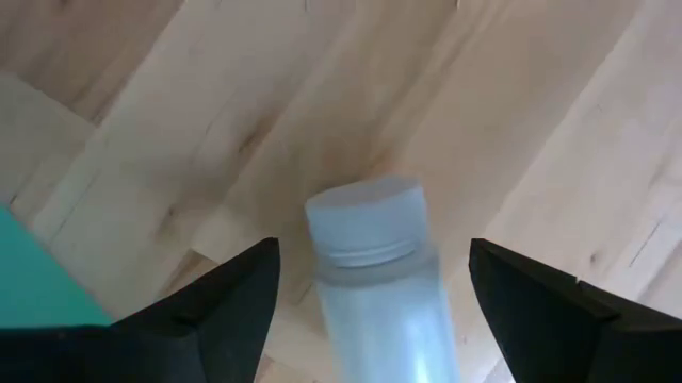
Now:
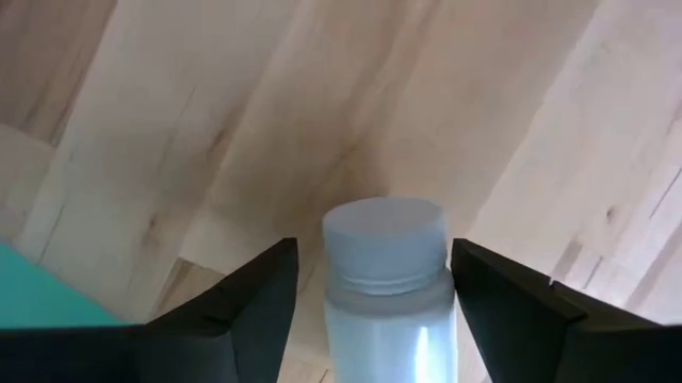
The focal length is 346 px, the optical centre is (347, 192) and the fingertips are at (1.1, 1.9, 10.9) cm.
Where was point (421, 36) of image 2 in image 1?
[446, 70]
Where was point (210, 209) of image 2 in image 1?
[227, 207]
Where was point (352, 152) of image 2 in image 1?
[371, 167]
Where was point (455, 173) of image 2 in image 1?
[462, 197]
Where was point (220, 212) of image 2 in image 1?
[236, 210]
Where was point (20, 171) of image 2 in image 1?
[57, 145]
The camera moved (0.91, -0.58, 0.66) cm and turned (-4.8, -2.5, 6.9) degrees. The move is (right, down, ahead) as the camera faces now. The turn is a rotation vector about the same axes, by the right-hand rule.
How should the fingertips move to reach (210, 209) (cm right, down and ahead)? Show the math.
Match in image 1: (227, 207)
Lens distortion: small
Corrected for the turn = (227, 207) rotated by (4.8, 2.5, -6.9) degrees = (245, 191)
Disparity in x = 245 - 210 = 35 px
Pixels from centre = 245 - 347 = -102 px
Depth = (focal length × move right - pixels from centre × move ahead) / disparity = (346 × 0.91 - (-102) × 0.66) / 35 = (314.86 - (-67.32)) / 35 = 382.18 / 35 = 10.9 cm
Right of the camera = (x - centre x) × depth / focal length = (210 - 347) × 10.9 / 346 = -4.3 cm
Down from the camera = (y - centre y) × depth / focal length = (209 - 192) × 10.9 / 346 = 0.5 cm
Offset = (right, down, depth) - fingertips = (-4.3, 0.5, 10.9) - (1.1, 1.9, 10.9) = (-5.4, -1.4, 0.0) cm
If I closed now, would that point be between the fingertips? no
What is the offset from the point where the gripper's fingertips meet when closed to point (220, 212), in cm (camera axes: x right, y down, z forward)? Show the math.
Match in image 1: (236, 210)
Lens distortion: small
Corrected for the turn = (236, 210) rotated by (4.8, 2.5, -6.9) degrees = (254, 193)
Disparity in x = 254 - 220 = 34 px
Pixels from centre = 254 - 347 = -93 px
Depth = (focal length × move right - pixels from centre × move ahead) / disparity = (346 × 0.91 - (-93) × 0.66) / 34 = (314.86 - (-61.38)) / 34 = 376.24 / 34 = 11.1 cm
Right of the camera = (x - centre x) × depth / focal length = (220 - 347) × 11.1 / 346 = -4.1 cm
Down from the camera = (y - centre y) × depth / focal length = (212 - 192) × 11.1 / 346 = 0.6 cm
Offset = (right, down, depth) - fingertips = (-4.1, 0.6, 11.1) - (1.1, 1.9, 10.9) = (-5.2, -1.3, 0.2) cm
If I closed now, would that point be between the fingertips? no
